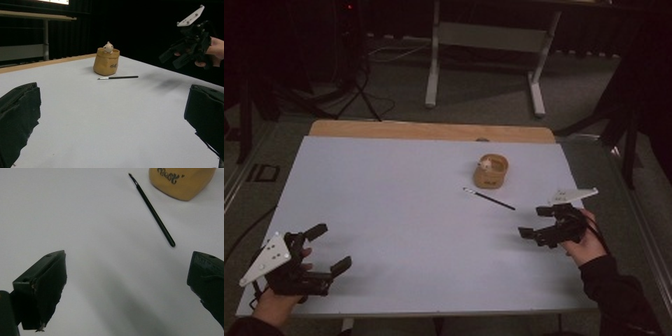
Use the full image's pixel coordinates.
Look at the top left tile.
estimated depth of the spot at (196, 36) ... 43 centimeters
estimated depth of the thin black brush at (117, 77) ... 49 centimeters
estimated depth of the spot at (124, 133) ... 26 centimeters
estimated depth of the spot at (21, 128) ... 7 centimeters
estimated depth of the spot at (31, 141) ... 21 centimeters
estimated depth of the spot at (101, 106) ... 33 centimeters
